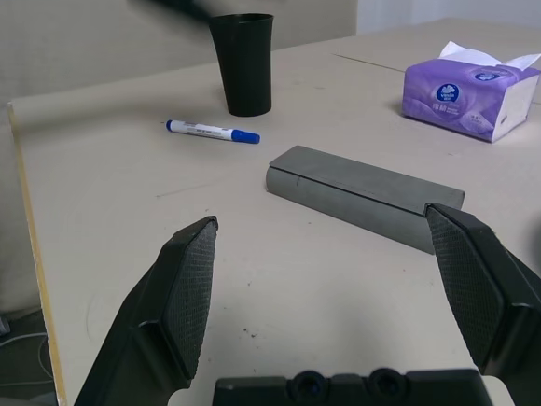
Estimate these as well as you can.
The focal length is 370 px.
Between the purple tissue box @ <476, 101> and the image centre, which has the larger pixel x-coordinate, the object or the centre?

the object

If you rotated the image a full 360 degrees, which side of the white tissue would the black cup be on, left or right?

left

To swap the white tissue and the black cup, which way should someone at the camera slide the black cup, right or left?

right

